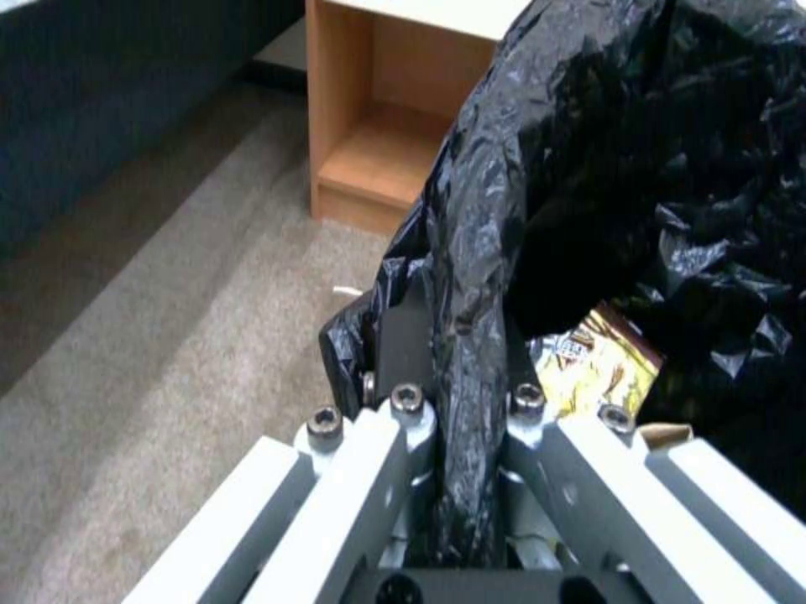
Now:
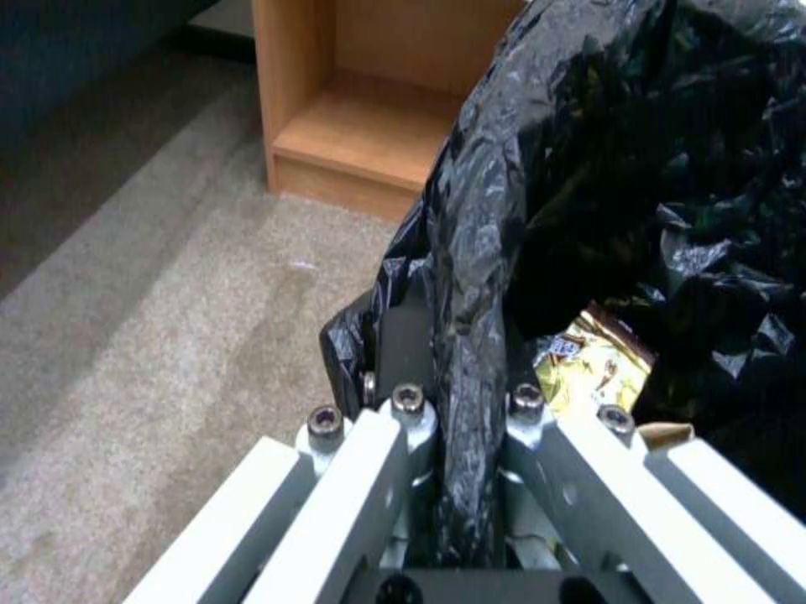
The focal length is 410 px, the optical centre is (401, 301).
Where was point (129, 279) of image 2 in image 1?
[189, 299]
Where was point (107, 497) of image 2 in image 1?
[181, 499]
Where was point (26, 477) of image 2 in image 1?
[111, 478]
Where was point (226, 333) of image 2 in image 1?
[278, 353]
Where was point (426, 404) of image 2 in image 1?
moved
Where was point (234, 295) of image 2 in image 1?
[284, 317]
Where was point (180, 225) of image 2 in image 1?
[232, 248]
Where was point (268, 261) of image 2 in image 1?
[313, 285]
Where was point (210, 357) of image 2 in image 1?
[265, 375]
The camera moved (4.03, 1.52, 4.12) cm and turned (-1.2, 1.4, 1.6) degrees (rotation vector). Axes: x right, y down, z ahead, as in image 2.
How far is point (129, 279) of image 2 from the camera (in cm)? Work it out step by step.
Same point in image 1: (189, 299)
Lens distortion: small
Corrected for the turn = (189, 299) rotated by (1.2, -1.4, -1.6) degrees = (176, 296)
Parallax in x = 176 - 129 = 47 px
Pixels from centre = 176 - 401 = -225 px
Depth = (focal length · move right - pixels from centre · move ahead) / parallax = (410 · 4.03 - (-225) · 4.12) / 47 = (1652.3 - (-927)) / 47 = 2579.3 / 47 = 54.9 cm
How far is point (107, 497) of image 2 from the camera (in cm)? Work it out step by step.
Same point in image 1: (181, 499)
Lens distortion: small, but non-square pixels can throw off triangulation
Depth by eye ≈ 37.9 cm
